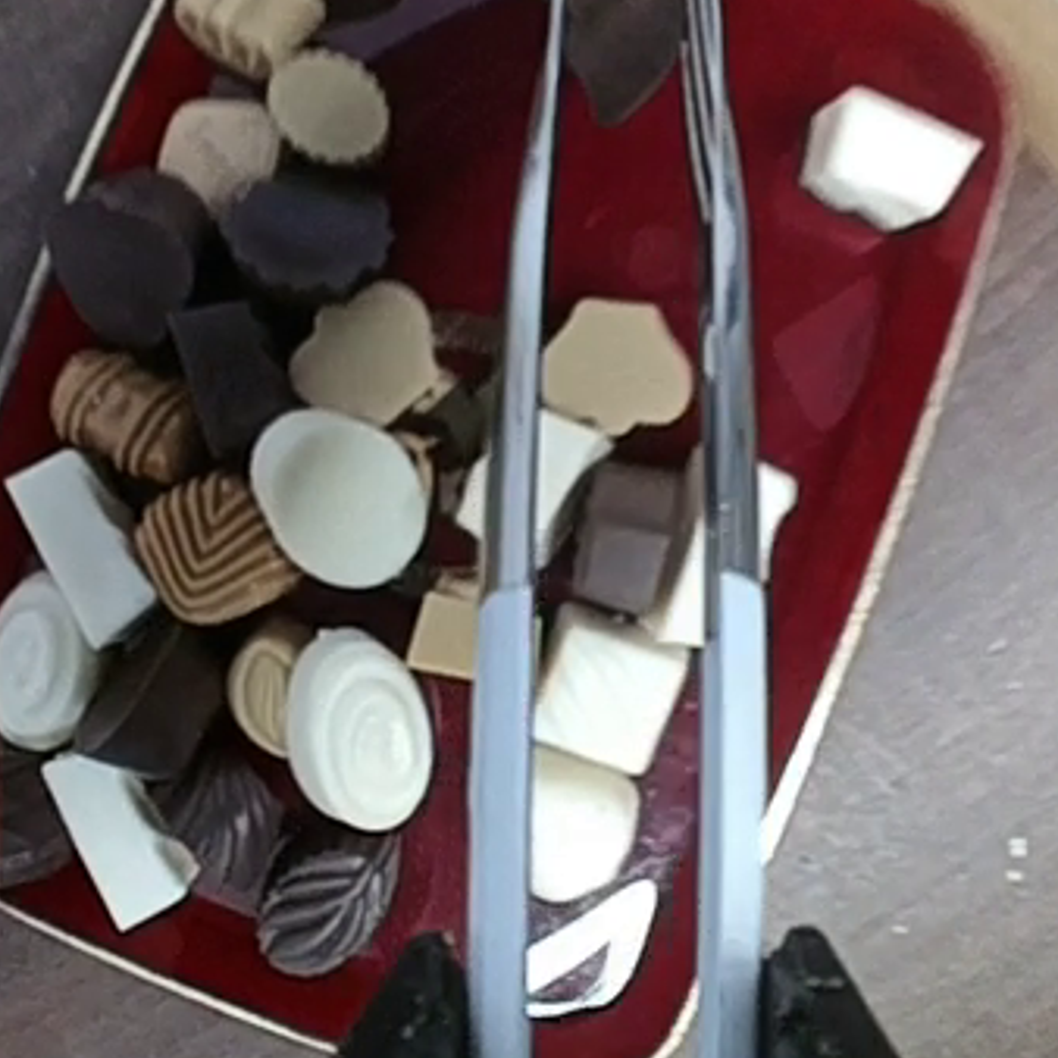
- Sliding the camera sideways to get the red tray seen at (862, 311) out of the shot quickest, which way should it move, left or right? Format: JSON
- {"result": "left"}
- If a zoomed-in crop is centered on the white chunk seen at (881, 161) and I want it on the chocolate seen at (123, 245) instead, which way do I slide the crop, left or right? Format: JSON
- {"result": "left"}
- Would it be false to say the chocolate seen at (123, 245) is to the left of the white chunk seen at (881, 161) from the camera's view? Format: JSON
- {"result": "no"}
